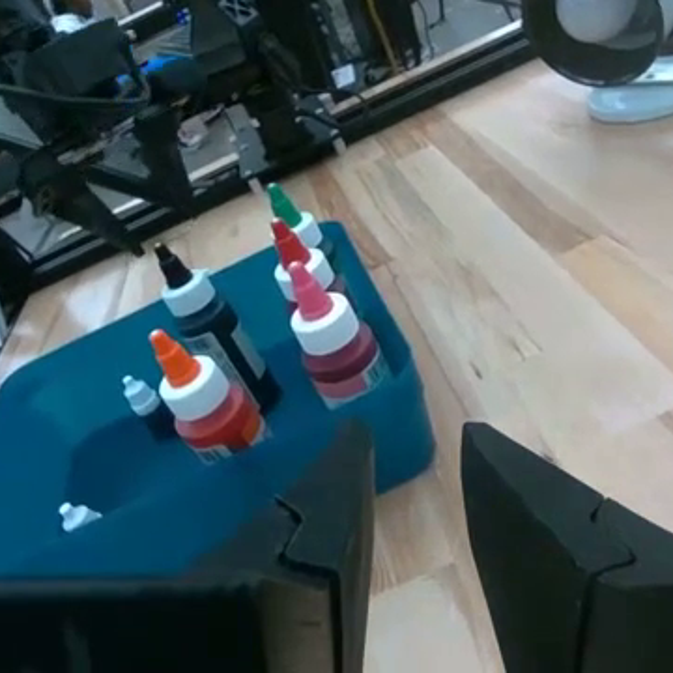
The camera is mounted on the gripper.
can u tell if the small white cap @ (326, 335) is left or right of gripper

left

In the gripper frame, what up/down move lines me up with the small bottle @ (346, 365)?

4.4 centimeters down

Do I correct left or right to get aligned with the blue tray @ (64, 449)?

left

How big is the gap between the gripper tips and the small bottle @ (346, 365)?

15.0 centimeters

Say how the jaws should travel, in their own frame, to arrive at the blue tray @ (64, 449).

21.2 centimeters left, 15.8 centimeters down, 26.4 centimeters forward

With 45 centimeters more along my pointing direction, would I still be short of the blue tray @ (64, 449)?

no

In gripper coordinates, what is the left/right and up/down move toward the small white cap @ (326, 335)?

2.4 centimeters left, 3.0 centimeters down

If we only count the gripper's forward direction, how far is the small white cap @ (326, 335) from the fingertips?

14.1 centimeters

